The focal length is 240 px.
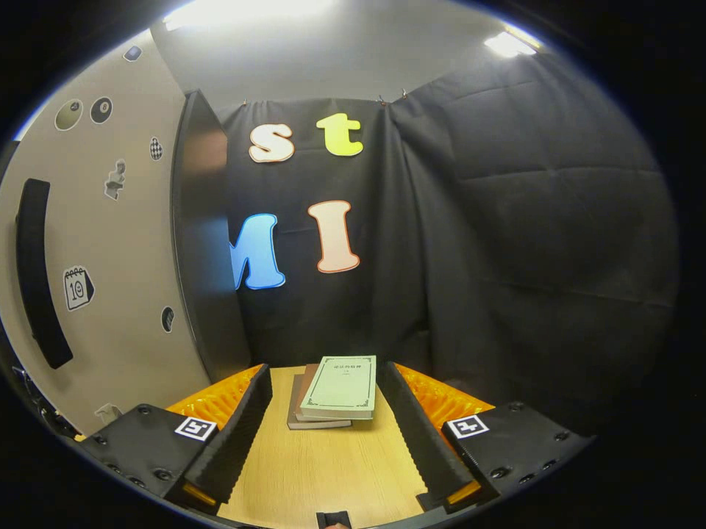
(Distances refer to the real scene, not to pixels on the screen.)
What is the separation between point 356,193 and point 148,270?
29.79 inches

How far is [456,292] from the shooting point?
0.724m

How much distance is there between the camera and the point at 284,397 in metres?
0.592

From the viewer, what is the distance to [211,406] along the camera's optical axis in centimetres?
7.9

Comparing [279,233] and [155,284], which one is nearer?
[155,284]

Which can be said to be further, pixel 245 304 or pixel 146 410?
pixel 245 304

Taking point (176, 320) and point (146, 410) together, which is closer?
point (146, 410)

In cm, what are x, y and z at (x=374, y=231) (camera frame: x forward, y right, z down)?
(89.6, 8.3, -14.0)

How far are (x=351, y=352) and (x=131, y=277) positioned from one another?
0.876m

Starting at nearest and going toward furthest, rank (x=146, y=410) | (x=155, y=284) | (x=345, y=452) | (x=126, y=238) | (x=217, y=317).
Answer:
(x=146, y=410), (x=126, y=238), (x=155, y=284), (x=345, y=452), (x=217, y=317)

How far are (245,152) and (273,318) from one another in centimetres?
75.2

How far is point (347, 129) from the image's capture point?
2.772 feet

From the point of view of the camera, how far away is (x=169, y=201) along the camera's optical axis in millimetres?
307

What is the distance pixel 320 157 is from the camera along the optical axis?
84.7 centimetres

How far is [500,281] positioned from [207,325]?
0.810m

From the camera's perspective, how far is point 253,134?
77.6cm

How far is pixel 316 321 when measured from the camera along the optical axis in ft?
2.977

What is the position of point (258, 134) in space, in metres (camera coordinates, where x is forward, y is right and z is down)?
(0.781, -0.344, -0.601)

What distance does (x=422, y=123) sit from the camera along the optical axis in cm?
71.9

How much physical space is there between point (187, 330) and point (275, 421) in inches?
14.39

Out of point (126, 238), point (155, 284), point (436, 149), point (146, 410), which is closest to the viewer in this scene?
point (146, 410)

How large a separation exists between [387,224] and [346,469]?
0.844 metres

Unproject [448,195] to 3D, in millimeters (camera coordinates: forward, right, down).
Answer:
(724, 315, -258)
